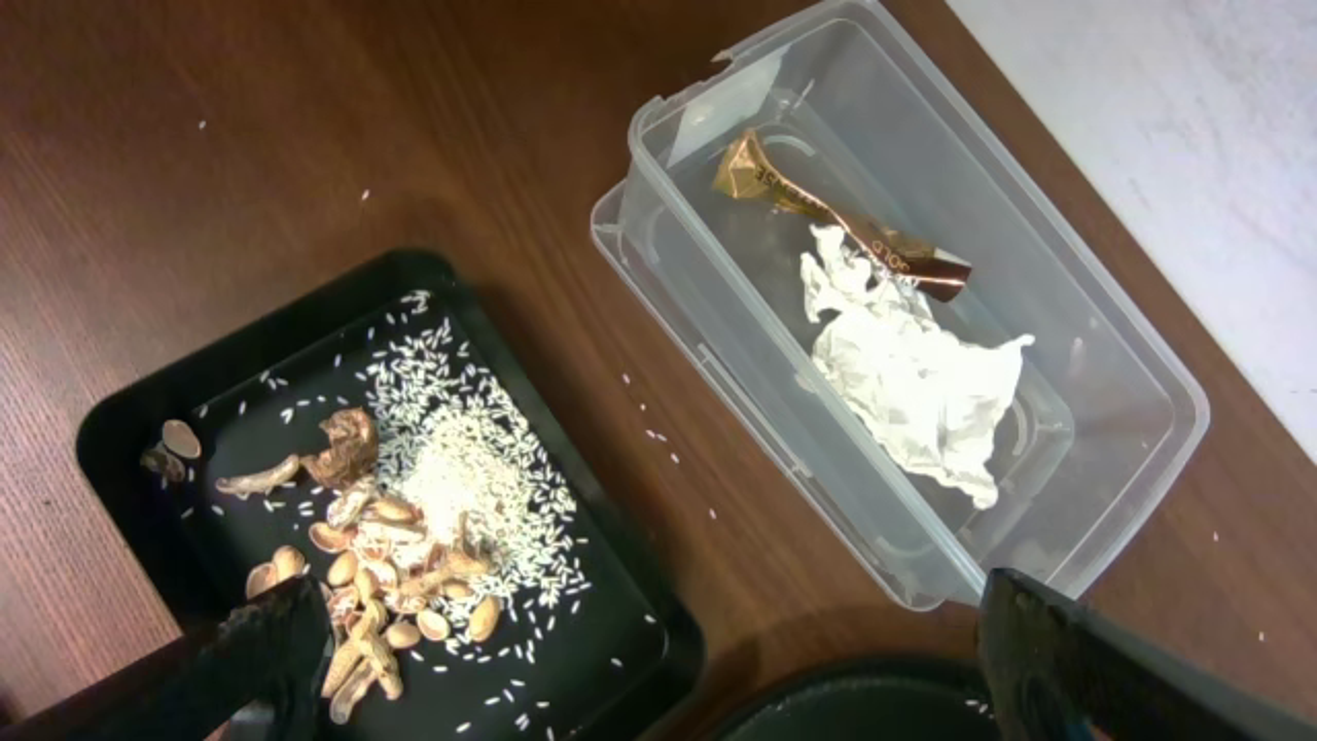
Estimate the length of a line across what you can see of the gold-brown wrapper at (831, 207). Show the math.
Actual size ~ 16.9 cm
Edge pixels: (725, 154), (966, 275)
Size in pixels = sqrt((966 - 725)**2 + (275 - 154)**2) = 270 px
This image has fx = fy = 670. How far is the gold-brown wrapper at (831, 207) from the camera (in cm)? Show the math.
Depth = focal length * actual size / size in pixels = 670 * 16.9 / 270 = 41.9 cm
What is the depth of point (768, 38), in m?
0.359
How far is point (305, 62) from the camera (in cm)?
40.3
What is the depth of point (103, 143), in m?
0.365
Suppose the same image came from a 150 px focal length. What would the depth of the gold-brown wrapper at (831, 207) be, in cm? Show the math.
Depth = focal length * actual size / size in pixels = 150 * 16.9 / 270 = 9.4 cm
